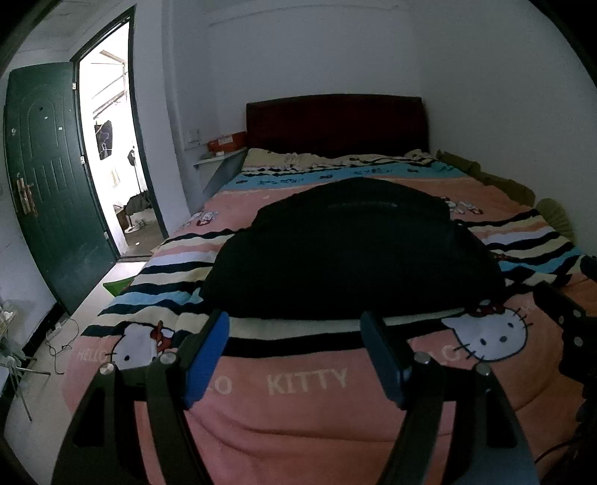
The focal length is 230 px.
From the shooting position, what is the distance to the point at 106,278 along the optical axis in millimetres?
1467

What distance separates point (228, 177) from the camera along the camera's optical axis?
1.642 meters

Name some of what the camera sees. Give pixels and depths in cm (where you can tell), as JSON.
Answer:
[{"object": "door", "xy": [49, 179]}, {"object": "box", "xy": [225, 143], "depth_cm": 152.3}, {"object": "headboard", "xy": [335, 123], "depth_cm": 154.2}, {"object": "bed", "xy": [522, 358]}, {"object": "blanket", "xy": [306, 380], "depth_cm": 24.0}, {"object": "shelf", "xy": [216, 159], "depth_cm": 139.4}]

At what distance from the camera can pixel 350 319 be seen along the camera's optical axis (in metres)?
0.316

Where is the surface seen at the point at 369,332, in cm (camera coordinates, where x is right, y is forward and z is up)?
(3.6, 10.3, -4.0)

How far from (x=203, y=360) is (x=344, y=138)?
1804mm

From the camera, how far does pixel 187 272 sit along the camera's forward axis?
52.2cm

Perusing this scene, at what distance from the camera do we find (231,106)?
63.86 inches

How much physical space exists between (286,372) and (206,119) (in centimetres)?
184.8

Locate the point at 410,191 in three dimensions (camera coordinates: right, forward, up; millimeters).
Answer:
(242, 429, 126)

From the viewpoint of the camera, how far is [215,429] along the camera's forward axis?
0.642 ft

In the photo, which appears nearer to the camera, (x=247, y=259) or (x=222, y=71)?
(x=247, y=259)

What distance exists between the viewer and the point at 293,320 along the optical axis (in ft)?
1.100

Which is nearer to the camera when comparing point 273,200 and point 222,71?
point 273,200

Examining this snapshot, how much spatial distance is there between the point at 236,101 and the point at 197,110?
0.404 m

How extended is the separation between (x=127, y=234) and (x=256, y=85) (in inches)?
87.49

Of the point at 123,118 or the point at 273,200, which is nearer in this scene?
the point at 273,200

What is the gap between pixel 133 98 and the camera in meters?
0.952
